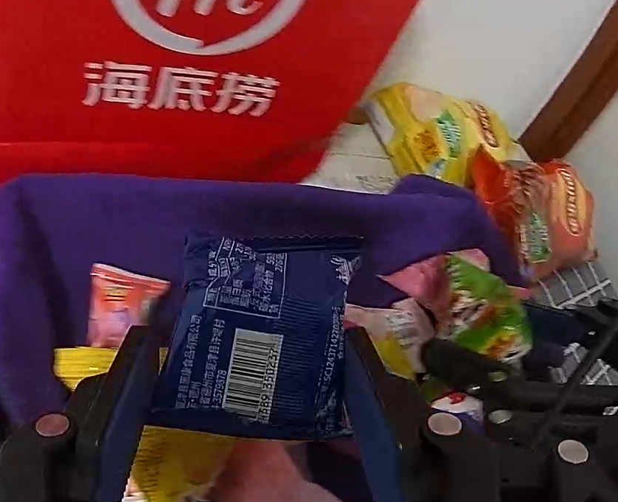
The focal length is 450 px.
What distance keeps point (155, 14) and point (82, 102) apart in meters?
0.060

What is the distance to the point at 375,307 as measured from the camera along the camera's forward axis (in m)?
0.286

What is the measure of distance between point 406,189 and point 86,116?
0.774 ft

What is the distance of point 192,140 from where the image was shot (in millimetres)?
236

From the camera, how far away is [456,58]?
43.7cm

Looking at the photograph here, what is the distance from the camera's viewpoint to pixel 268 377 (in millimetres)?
108

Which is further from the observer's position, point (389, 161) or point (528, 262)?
point (389, 161)

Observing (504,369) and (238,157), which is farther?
(238,157)

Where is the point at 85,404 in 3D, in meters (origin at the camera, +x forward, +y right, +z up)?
(0.077, -0.042, -0.031)

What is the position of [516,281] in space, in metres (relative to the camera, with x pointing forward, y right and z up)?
(0.316, 0.157, -0.024)

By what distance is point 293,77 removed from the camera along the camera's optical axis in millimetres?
221

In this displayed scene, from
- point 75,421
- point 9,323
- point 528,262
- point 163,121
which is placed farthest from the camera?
point 528,262

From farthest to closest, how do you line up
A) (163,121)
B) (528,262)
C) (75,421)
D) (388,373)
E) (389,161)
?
1. (389,161)
2. (528,262)
3. (163,121)
4. (388,373)
5. (75,421)

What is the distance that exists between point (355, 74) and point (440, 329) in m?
0.153

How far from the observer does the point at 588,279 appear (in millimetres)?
438

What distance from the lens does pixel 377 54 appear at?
0.756 ft

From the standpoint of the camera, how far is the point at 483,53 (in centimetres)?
44.5

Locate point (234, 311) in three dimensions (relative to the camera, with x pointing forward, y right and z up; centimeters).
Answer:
(11.2, -1.8, -1.5)

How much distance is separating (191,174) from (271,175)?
0.178ft

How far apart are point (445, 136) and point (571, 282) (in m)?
0.212

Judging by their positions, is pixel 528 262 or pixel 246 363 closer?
pixel 246 363

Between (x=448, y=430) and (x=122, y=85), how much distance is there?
193mm

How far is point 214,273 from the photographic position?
115mm
